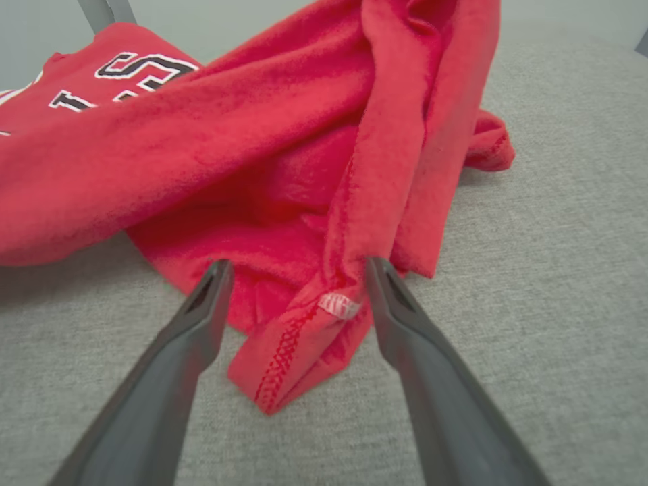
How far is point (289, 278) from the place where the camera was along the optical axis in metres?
0.122

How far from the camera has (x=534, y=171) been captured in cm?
17.6

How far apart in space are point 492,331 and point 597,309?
0.139ft

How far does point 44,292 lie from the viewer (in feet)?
0.426

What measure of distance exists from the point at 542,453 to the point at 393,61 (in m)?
0.130

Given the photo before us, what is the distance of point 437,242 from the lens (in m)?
0.128

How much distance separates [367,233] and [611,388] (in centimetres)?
9.6

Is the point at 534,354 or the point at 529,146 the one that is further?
the point at 529,146

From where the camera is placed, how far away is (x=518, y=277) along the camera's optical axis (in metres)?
0.140

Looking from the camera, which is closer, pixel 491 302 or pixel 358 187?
pixel 358 187

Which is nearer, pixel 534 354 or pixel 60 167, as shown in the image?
pixel 60 167

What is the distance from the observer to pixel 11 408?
10.5 centimetres

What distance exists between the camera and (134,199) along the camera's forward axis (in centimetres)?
10.5

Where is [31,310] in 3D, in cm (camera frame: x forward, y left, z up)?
(12.5, 12.3, -2.9)

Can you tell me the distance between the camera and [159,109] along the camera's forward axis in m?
0.106

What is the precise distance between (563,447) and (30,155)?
0.193m

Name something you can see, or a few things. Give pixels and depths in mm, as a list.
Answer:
- red hem (292, 337): 102 mm

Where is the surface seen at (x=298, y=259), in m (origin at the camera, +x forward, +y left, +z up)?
(0.125, 0.010, -0.006)
